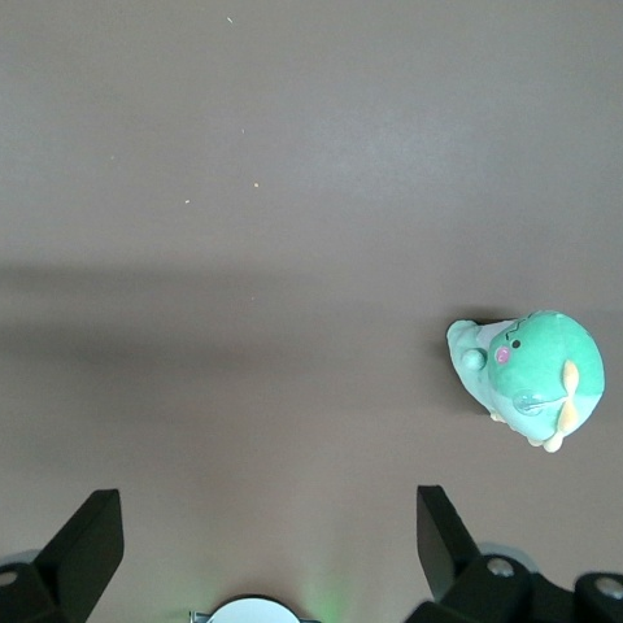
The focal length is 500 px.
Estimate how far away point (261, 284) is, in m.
0.611
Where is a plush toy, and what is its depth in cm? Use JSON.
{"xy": [531, 369], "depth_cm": 45.4}
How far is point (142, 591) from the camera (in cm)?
71.1
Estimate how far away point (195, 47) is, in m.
0.552
